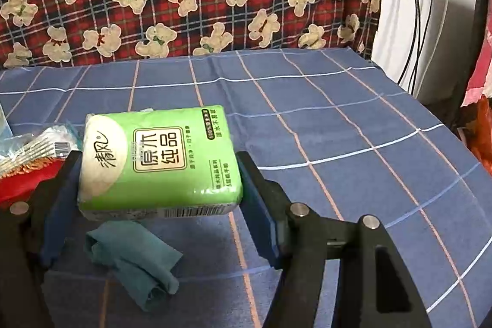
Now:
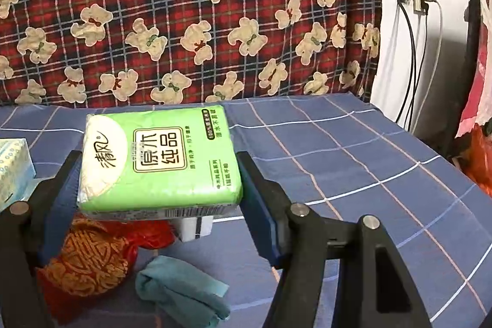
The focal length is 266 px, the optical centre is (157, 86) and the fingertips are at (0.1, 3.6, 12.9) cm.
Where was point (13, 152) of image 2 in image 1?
out of view
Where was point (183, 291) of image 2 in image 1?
[130, 257]
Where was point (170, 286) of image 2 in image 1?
[118, 251]
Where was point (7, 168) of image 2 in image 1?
out of view
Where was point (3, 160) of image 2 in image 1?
out of view
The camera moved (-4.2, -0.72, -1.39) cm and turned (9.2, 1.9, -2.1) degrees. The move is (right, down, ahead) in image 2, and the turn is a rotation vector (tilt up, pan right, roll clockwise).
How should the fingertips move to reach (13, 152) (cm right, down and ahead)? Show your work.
In image 1: out of view, so can't triangulate
Depth ≈ 23.4 cm
Right of the camera ≈ -14.6 cm
Down from the camera ≈ 6.7 cm
From the fingertips = (right, down, depth) − fingertips = (-14.6, 6.7, 23.4) − (0.1, 3.6, 12.9) = (-14.7, 3.1, 10.5) cm
Between the fingers? no
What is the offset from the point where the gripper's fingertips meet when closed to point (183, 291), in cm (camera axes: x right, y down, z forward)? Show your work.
In image 1: (130, 257)
Lens distortion: too large to triangulate
Depth ≈ 12.8 cm
Right of the camera ≈ 1.6 cm
Down from the camera ≈ 12.7 cm
From the fingertips = (right, down, depth) − fingertips = (1.6, 12.7, 12.8) − (0.1, 3.6, 12.9) = (1.5, 9.1, -0.1) cm
Between the fingers? no
